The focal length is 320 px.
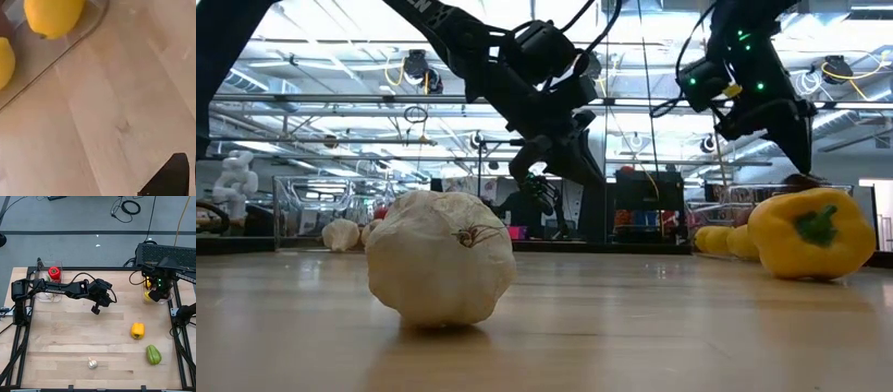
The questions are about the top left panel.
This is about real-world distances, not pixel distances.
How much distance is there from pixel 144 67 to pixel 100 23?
0.076 meters

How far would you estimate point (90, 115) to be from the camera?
28.0 cm

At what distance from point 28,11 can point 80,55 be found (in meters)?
0.057

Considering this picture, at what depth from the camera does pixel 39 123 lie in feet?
1.050

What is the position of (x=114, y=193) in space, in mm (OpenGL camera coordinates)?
(13, -72, -239)

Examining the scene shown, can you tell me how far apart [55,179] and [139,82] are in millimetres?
111

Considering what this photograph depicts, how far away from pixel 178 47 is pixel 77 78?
10.5 cm

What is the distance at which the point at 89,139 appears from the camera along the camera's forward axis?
0.893ft

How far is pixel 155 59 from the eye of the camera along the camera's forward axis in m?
0.252

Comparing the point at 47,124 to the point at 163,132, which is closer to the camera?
the point at 163,132

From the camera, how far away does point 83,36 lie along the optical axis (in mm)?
317

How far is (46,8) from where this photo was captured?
29.3cm

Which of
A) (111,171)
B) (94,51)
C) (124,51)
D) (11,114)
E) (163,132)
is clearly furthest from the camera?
(11,114)

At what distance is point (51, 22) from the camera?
29.9 centimetres

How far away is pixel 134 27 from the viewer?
0.277m

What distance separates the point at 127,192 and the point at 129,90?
0.081 metres

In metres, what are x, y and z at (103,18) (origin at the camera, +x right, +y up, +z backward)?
(0.006, 0.074, -0.307)

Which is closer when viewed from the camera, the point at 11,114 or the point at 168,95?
the point at 168,95

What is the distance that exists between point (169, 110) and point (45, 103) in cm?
13.9

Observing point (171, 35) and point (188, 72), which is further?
point (171, 35)

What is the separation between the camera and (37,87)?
0.339 m

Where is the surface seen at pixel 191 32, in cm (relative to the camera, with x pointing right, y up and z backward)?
(7.1, 5.0, -23.6)

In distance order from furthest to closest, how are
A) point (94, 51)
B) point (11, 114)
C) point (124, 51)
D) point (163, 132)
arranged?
point (11, 114), point (94, 51), point (124, 51), point (163, 132)
